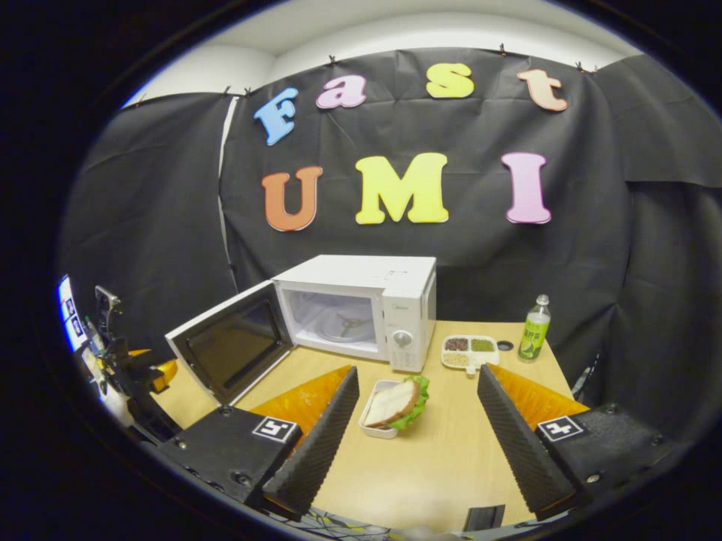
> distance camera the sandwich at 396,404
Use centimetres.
34.5
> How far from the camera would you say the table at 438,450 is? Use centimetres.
29.6
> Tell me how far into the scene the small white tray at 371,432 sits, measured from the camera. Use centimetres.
34.7
